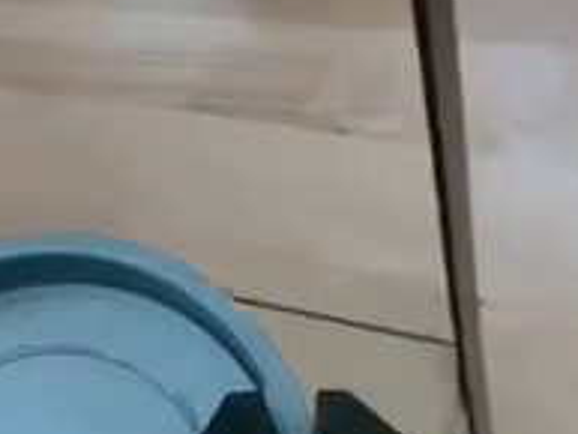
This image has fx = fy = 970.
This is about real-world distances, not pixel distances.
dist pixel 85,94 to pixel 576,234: 175 millimeters.
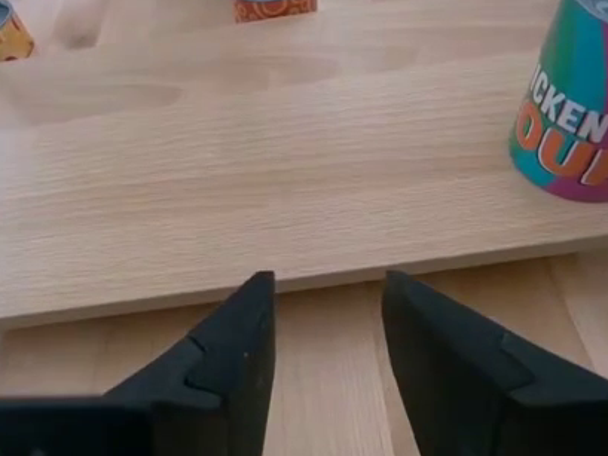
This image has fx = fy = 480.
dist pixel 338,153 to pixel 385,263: 69 millimeters.
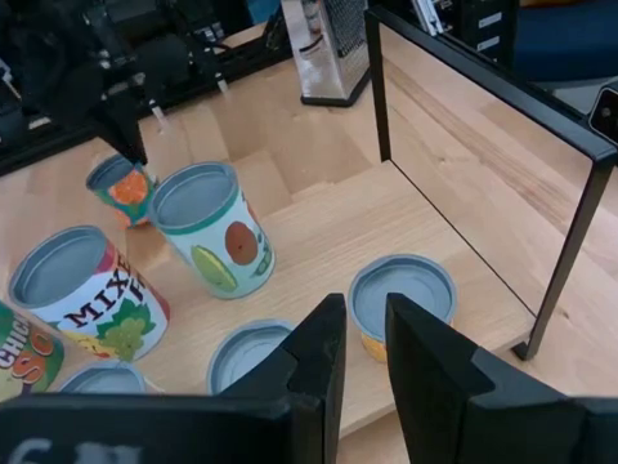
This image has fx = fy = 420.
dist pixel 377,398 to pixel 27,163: 641 millimeters.
